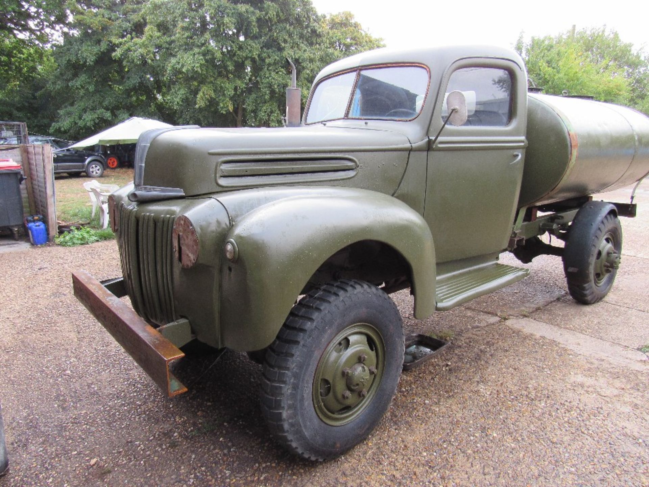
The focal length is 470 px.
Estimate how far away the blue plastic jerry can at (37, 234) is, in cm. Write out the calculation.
Opposite edges: (37, 221), (37, 245)
True size ≈ 33.7 cm
Apparent size = 245 - 221 = 24 px
Depth = focal length · true size / apparent size = 470 · 33.7 / 24 = 660.0 cm
